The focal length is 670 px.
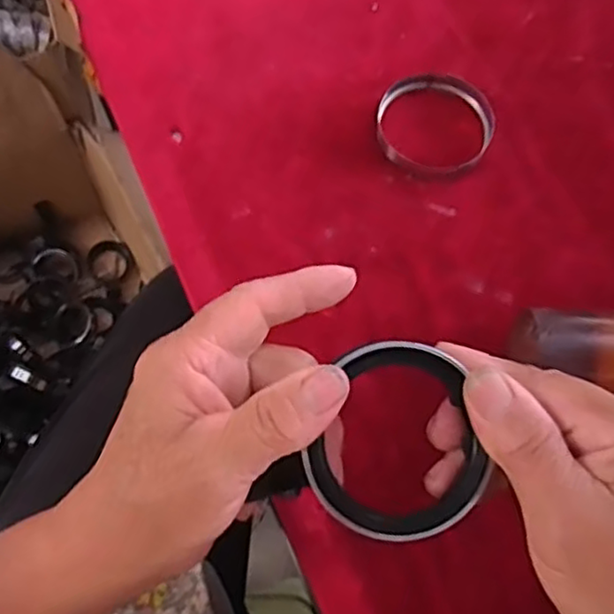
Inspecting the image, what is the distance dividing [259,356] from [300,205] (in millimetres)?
156

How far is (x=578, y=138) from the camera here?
1.392 feet

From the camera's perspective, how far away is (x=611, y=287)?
1.254 feet

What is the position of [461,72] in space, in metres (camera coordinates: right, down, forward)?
(0.103, -0.156, 0.440)

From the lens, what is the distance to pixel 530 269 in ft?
1.275

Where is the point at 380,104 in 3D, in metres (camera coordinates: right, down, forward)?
(0.047, -0.130, 0.423)

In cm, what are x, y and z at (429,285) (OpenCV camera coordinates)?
(7.1, -1.2, 38.5)

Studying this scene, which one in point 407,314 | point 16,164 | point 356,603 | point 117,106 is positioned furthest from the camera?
point 16,164

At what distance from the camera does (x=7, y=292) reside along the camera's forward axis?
1107 millimetres

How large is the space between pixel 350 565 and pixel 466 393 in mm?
130

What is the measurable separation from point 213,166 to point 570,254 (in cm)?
22.0

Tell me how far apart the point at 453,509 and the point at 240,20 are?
1.178ft

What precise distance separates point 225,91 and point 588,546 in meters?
0.338

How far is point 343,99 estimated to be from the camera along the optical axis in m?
0.429

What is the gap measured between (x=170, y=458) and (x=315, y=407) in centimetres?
5.3

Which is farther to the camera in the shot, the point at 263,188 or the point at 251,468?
the point at 263,188

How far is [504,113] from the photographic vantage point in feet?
1.400

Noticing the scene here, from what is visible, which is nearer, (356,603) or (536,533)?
(536,533)

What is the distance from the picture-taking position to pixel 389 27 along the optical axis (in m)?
0.451

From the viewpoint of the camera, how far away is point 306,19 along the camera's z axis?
1.496ft

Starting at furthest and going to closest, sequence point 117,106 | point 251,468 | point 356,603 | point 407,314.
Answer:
1. point 117,106
2. point 407,314
3. point 356,603
4. point 251,468

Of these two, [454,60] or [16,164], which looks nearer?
[454,60]

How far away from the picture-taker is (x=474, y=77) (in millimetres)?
439
